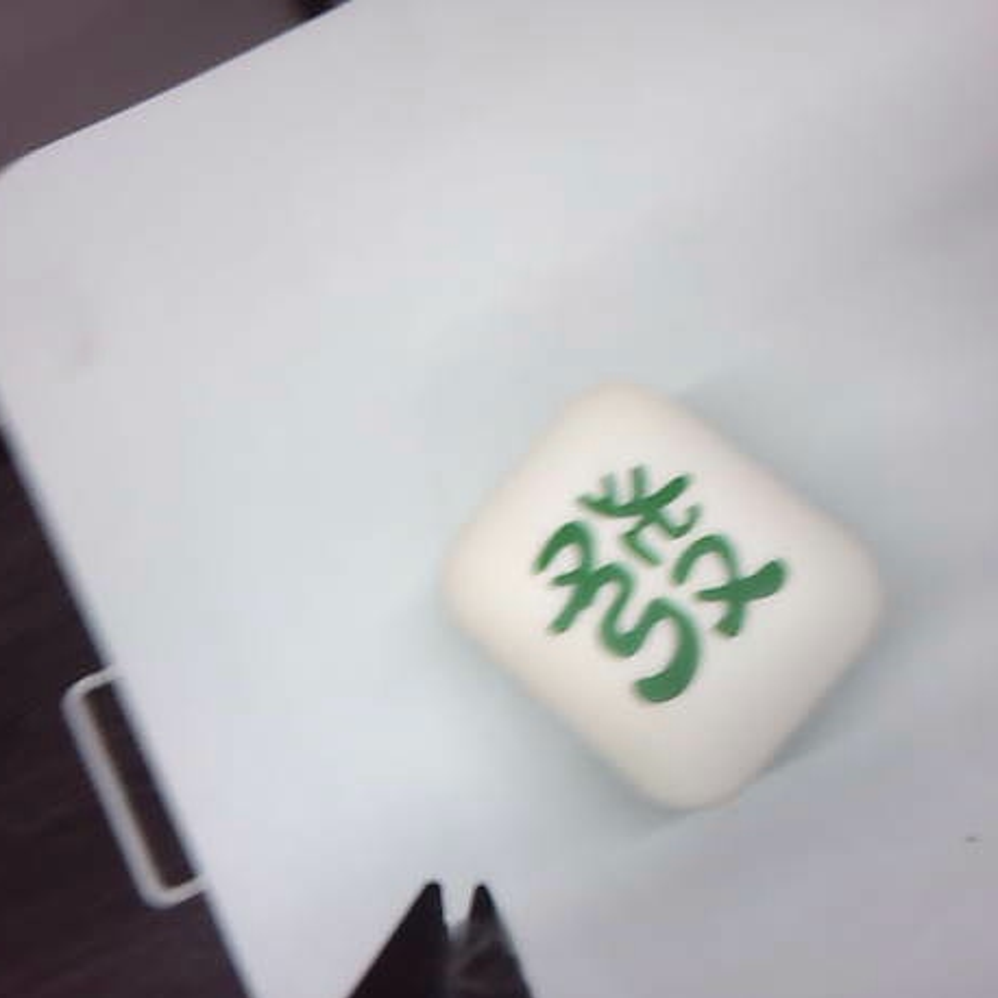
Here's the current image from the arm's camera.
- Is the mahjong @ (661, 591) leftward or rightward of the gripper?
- The answer is right.
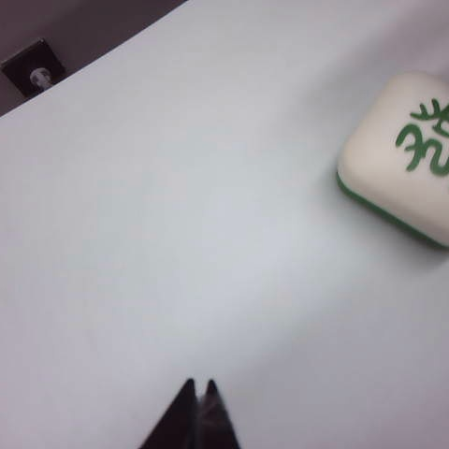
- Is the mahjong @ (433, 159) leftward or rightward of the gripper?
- The answer is right.
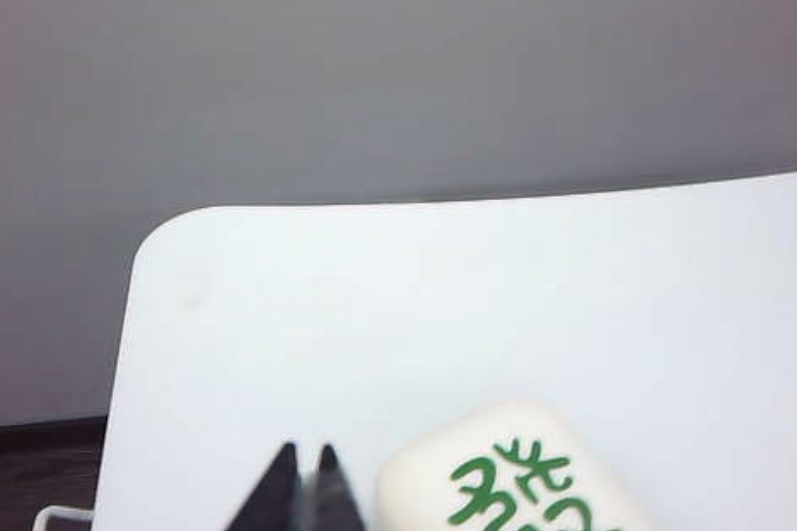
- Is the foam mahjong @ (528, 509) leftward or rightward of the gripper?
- The answer is right.
